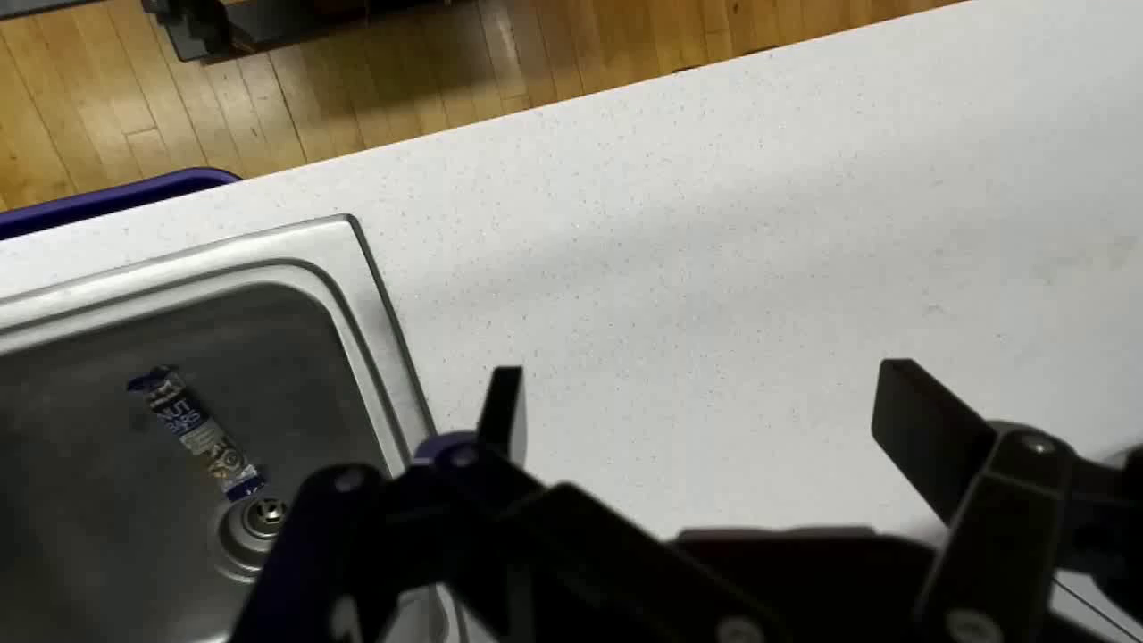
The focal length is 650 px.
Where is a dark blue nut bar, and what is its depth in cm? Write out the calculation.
Pixel: (172, 400)
Edge pixels: (146, 374), (254, 491)
Apparent size = √((254 - 146)² + (491 - 374)²) = 159 px
Actual size ≈ 16.1 cm
Distance from the camera = focal length × actual size / apparent size = 650 × 16.1 / 159 = 65.8 cm
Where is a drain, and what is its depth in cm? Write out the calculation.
Pixel: (247, 521)
Edge pixels: (222, 573), (260, 495)
Apparent size = √((260 - 222)² + (573 - 495)²) = 87 px
Actual size ≈ 9.5 cm
Distance from the camera = focal length × actual size / apparent size = 650 × 9.5 / 87 = 71.0 cm
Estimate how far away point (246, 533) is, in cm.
74.1
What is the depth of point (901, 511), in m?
0.748
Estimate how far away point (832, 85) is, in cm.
59.0
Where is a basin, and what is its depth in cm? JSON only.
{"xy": [132, 552], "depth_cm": 68.7}
